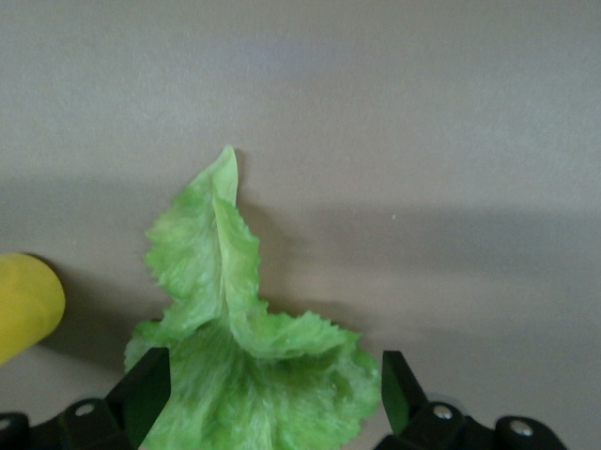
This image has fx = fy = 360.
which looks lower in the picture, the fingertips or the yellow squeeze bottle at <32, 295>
The fingertips
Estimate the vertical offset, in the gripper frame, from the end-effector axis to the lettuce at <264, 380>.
Down by 2.0 cm
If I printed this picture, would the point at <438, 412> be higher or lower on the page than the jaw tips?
Lower
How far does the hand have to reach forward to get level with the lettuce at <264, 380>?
1.8 cm
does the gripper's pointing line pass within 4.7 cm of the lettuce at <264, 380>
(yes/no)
Yes
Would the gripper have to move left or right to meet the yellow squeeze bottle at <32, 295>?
Left
